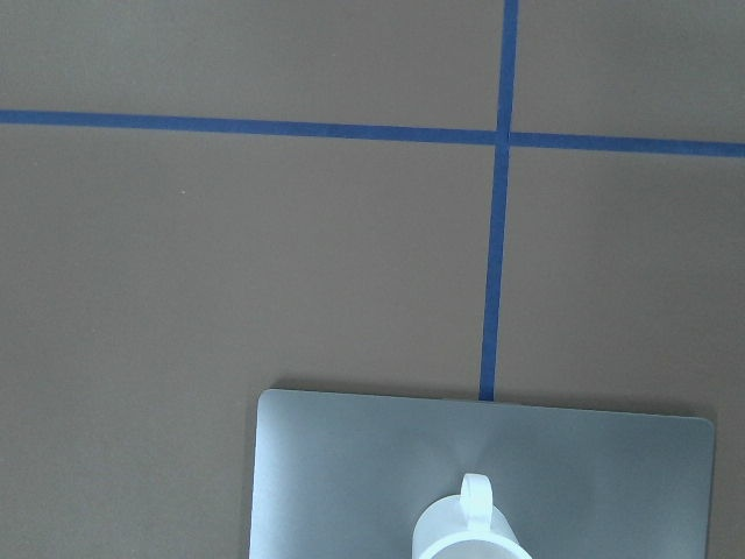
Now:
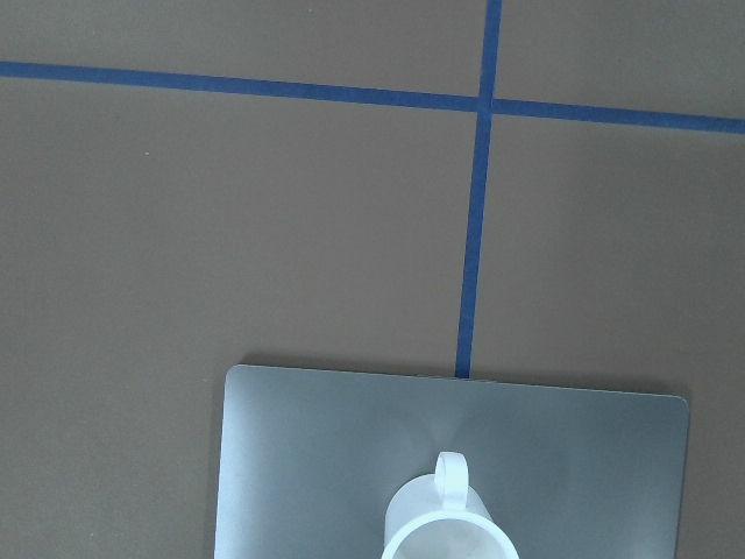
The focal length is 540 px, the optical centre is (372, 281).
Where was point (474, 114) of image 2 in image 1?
[492, 147]
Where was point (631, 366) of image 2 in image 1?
[654, 388]
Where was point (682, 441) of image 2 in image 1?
[708, 464]
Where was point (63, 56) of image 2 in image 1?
[108, 103]
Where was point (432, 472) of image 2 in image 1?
[458, 493]
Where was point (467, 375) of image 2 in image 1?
[491, 398]
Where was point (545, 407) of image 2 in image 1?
[568, 429]
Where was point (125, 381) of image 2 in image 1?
[164, 404]
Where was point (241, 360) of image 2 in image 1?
[273, 384]
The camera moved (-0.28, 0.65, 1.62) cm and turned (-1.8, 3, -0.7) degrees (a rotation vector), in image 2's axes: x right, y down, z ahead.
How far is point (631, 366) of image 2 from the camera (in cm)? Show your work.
Same point in image 1: (654, 388)
Lens distortion: small
Corrected for the turn = (654, 388) rotated by (1.8, -3, 0.7) degrees = (616, 371)
Parallax in x = 616 - 631 = -15 px
Pixels from centre = 616 - 372 = 244 px
Depth = (focal length * move right - pixels from centre * move ahead) / parallax = (540 * (-0.28) - 244 * 1.62) / (-15) = (-151.2 - 395.28) / (-15) = -546.48 / (-15) = 36.4 cm
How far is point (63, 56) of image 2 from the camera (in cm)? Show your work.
Same point in image 1: (108, 103)
Lens distortion: small
Corrected for the turn = (108, 103) rotated by (1.8, -3, 0.7) degrees = (71, 75)
Parallax in y = 75 - 56 = 19 px
Pixels from centre = 75 - 281 = -206 px
Depth = (focal length * move down - pixels from centre * move ahead) / parallax = (540 * 0.65 - (-206) * 1.62) / 19 = (351 - (-333.72)) / 19 = 684.72 / 19 = 36.0 cm
